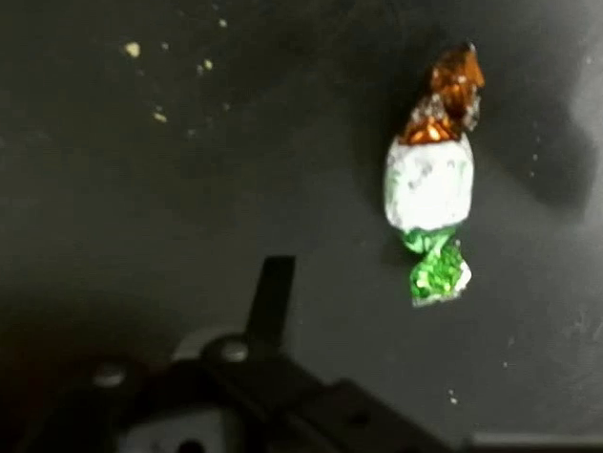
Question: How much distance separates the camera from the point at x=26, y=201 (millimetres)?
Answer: The camera is 178 millimetres from the point at x=26, y=201.

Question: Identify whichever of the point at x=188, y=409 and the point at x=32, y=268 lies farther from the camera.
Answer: The point at x=32, y=268, I'd say.

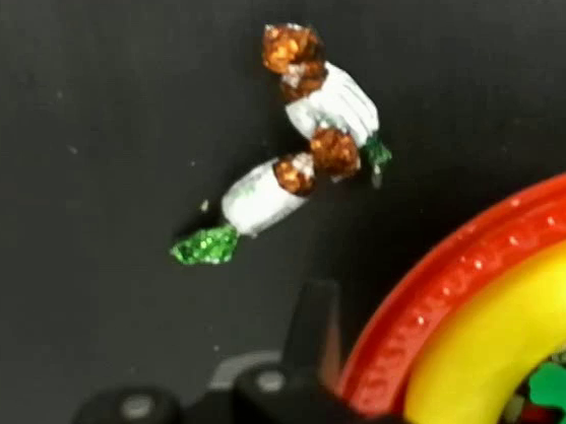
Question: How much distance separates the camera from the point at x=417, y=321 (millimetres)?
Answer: The camera is 195 millimetres from the point at x=417, y=321.

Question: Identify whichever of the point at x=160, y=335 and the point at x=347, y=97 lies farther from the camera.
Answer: The point at x=160, y=335, I'd say.

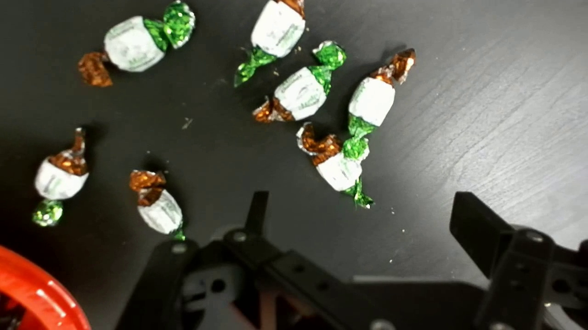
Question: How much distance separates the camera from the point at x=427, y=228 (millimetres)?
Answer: The camera is 232 millimetres from the point at x=427, y=228.

